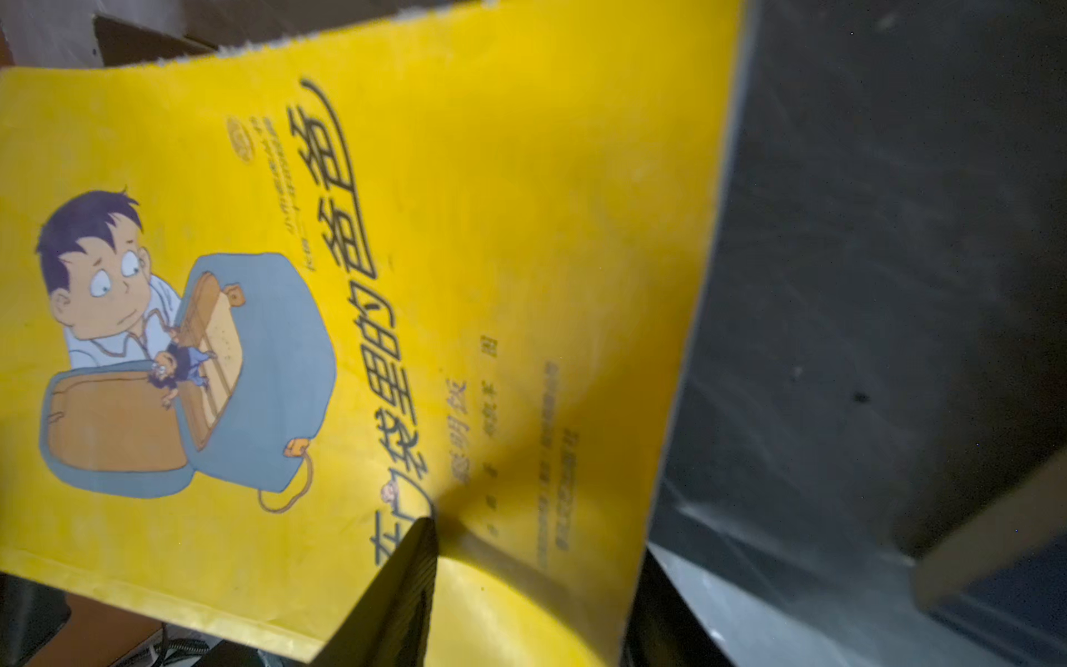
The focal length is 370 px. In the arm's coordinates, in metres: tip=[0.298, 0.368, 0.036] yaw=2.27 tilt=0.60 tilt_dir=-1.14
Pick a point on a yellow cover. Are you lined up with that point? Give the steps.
Yellow cover: pixel (357, 248)
Going straight down, the gripper lands at: (516, 537)
Error right in the picture ≈ -0.033 m
Error up in the picture ≈ 0.067 m
Picture right, in the arm's axes = (cos(yaw), sin(yaw)) = (cos(2.27), sin(2.27)) = (-0.644, 0.765)
Picture up, in the arm's axes = (-sin(yaw), cos(yaw)) = (-0.765, -0.644)
Move = error right * picture right + error up * picture up = -0.033 * (-0.644, 0.765) + 0.067 * (-0.765, -0.644) = (-0.030, -0.068) m
Goal = tip + move = (0.298, 0.368) + (-0.030, -0.068) = (0.268, 0.300) m
Distance to move = sqrt((-0.030)^2 + (-0.068)^2) = 0.074 m
Lined up (within 0.02 m)? 0.074 >= 0.02, so no
